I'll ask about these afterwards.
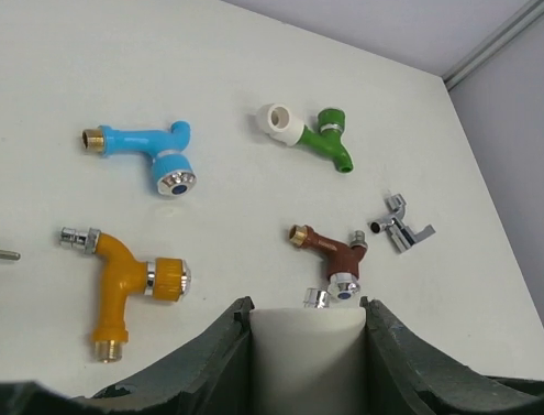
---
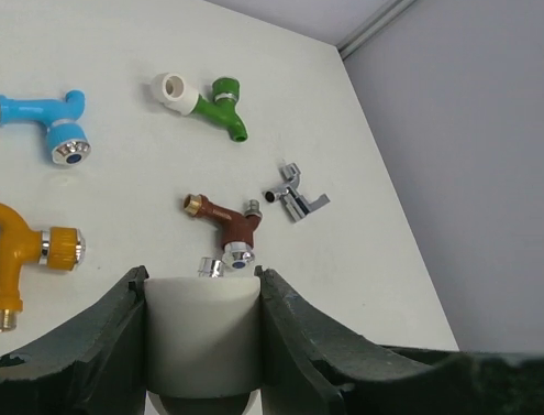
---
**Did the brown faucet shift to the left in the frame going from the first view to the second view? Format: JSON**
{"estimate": "yes"}

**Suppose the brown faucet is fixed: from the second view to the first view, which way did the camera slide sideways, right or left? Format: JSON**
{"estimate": "left"}

